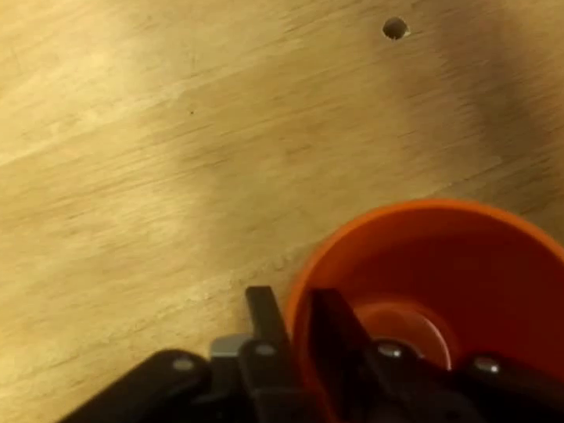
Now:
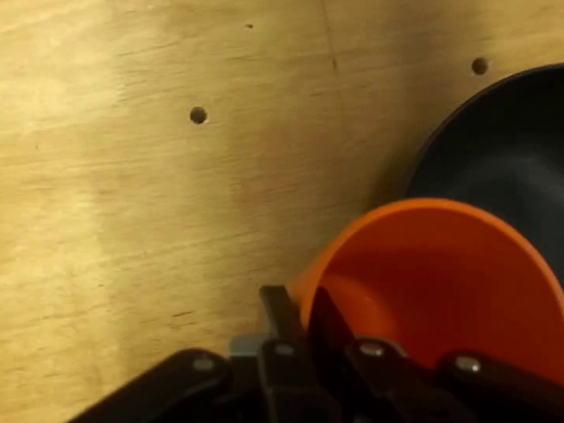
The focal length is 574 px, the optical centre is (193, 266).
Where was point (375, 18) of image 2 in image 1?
out of view
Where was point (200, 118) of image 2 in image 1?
[398, 31]
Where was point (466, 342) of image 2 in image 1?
moved
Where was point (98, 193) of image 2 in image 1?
[287, 154]
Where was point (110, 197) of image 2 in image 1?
[304, 156]
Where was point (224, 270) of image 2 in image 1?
hidden
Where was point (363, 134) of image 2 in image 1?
out of view
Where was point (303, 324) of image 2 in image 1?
on the gripper
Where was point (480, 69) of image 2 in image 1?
out of view
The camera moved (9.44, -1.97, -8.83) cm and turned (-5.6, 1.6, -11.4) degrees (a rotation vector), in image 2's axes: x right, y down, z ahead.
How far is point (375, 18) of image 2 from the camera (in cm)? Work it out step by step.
Match in image 1: out of view, so can't triangulate
Depth ~ 32.1 cm
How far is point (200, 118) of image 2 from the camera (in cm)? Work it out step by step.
Match in image 1: (398, 31)
Lens distortion: small
With the camera's turn undone = (398, 31) rotated by (5.6, -1.6, 11.4) degrees = (438, 12)
Parallax in x = 438 - 200 = 238 px
Pixels from centre = 438 - 193 = 245 px
Depth = (focal length * move right - pixels from centre * move ahead) / parallax = (574 * 9.44 - 245 * (-8.83)) / 238 = (5418.56 - (-2163.35)) / 238 = 7581.91 / 238 = 31.9 cm
